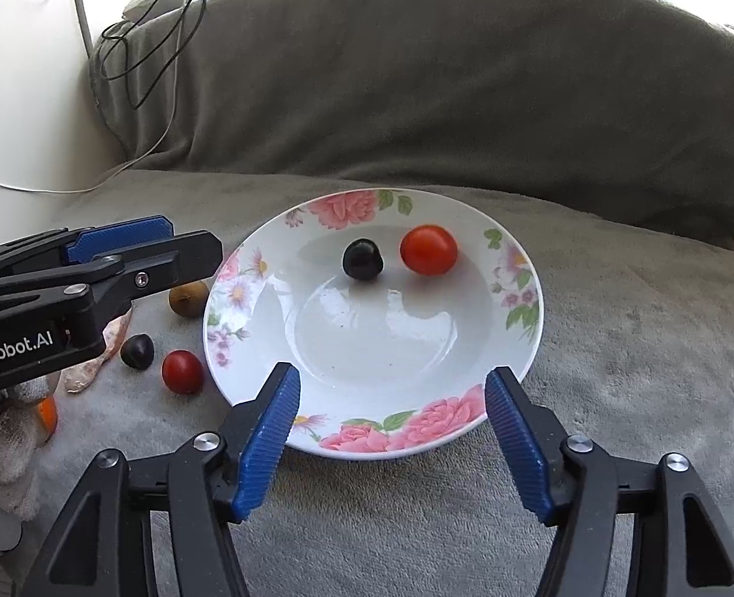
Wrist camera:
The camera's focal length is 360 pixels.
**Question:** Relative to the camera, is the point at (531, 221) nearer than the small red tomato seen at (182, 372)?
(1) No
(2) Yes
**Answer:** (1)

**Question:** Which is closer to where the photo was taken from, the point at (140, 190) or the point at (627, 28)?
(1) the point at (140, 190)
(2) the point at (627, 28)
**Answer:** (2)

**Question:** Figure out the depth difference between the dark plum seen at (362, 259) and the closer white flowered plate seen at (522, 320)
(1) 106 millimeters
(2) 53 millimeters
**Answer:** (2)

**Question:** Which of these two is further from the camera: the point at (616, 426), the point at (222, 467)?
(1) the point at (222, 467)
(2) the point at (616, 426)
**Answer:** (2)

